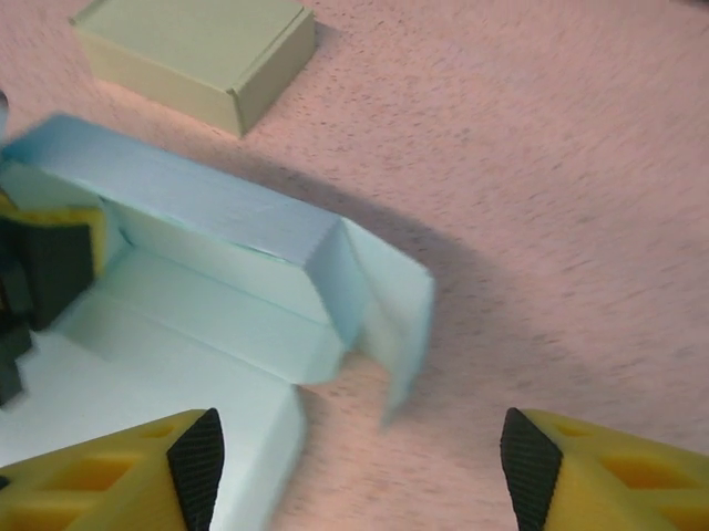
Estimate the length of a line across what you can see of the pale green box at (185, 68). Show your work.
True span ≈ 16.8 cm
Opposite edges: (91, 68), (301, 68)
Apparent span = 301 - 91 = 210 px
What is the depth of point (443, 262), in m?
0.285
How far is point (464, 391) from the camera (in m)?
0.251
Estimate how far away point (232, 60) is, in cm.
30.6
